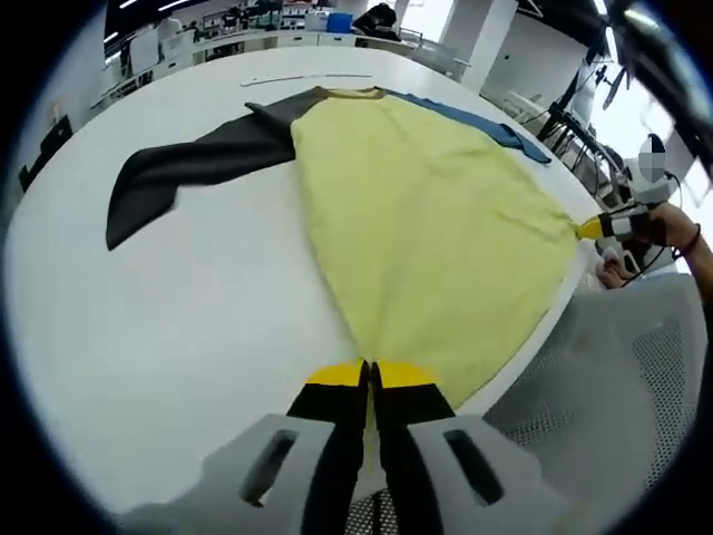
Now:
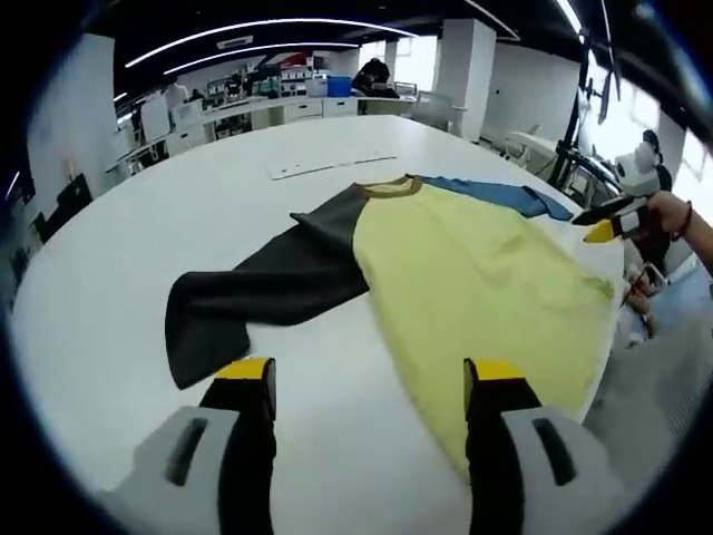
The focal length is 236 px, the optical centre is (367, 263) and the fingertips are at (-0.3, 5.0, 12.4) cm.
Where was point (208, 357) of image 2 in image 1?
[138, 215]
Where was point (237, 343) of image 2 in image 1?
[165, 201]
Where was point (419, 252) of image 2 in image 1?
[360, 137]
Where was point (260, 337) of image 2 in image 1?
[185, 194]
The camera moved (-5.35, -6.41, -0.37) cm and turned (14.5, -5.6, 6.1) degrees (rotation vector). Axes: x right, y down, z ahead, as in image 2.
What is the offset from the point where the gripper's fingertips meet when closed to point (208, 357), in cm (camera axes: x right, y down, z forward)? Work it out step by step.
Match in image 1: (138, 215)
Lens distortion: too large to triangulate
Estimated depth ≈ 15.7 cm
Right of the camera ≈ -13.6 cm
Down from the camera ≈ 8.0 cm
Offset = (right, down, depth) - fingertips = (-13.6, 8.0, 15.7) - (-0.3, 5.0, 12.4) = (-13.3, 3.0, 3.3) cm
Would the fingertips close on that exact spot? no
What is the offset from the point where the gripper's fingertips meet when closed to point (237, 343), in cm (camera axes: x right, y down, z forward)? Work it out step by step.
Match in image 1: (165, 201)
Lens distortion: too large to triangulate
Estimated depth ≈ 17.1 cm
Right of the camera ≈ -11.1 cm
Down from the camera ≈ 6.8 cm
Offset = (right, down, depth) - fingertips = (-11.1, 6.8, 17.1) - (-0.3, 5.0, 12.4) = (-10.8, 1.8, 4.7) cm
Would the fingertips close on that exact spot? no
